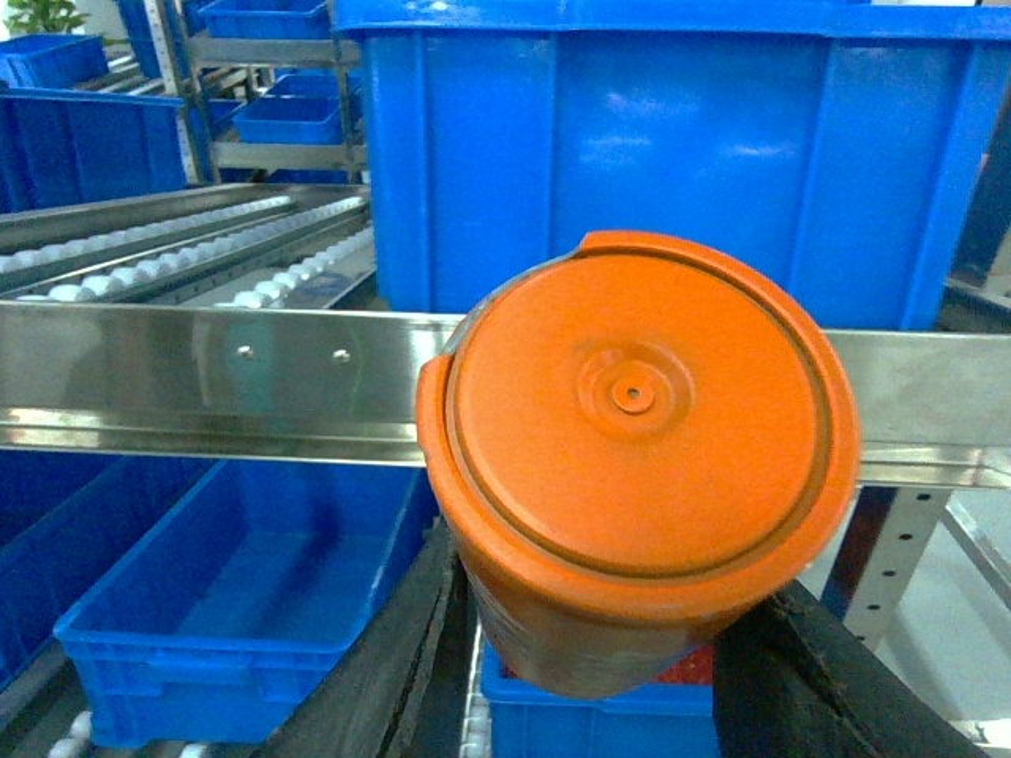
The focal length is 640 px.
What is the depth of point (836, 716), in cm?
6.6
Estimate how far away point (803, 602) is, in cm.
7.6
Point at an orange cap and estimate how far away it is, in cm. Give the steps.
Location: (637, 425)
Opposite edges: (469, 545), (817, 328)
Size in the image = sqrt((817 - 469)**2 + (545 - 328)**2) = 410 px
Real size ~ 4.3 cm
Depth = focal length * real size / size in the image = 640 * 4.3 / 410 = 6.7 cm
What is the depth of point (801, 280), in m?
0.35
